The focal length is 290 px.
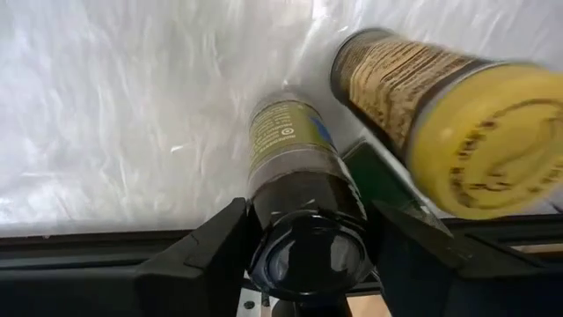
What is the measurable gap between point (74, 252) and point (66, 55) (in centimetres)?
13.8

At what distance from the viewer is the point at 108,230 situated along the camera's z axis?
209 millimetres

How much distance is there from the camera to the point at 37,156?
172 millimetres

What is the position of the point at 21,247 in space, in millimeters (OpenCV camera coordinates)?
(-186, 61, 200)

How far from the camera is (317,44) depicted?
0.537 ft

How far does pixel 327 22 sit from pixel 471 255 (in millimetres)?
138

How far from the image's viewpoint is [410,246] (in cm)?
7.5

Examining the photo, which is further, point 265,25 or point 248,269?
point 265,25

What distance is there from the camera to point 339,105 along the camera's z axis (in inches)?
7.30

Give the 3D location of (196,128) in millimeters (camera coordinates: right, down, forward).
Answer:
(-55, -21, 179)

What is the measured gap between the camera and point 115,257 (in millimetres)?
206

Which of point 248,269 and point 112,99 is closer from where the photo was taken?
point 248,269

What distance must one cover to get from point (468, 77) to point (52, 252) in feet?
0.87

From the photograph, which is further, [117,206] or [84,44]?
[117,206]

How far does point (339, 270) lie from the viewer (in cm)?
9.1

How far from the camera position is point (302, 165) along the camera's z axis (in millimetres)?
103

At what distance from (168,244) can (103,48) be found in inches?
5.44

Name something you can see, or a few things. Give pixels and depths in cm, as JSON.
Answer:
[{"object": "yellow-lidded jar", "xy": [444, 114], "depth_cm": 8.3}, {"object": "black-lidded jar", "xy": [299, 190], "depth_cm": 9.2}]
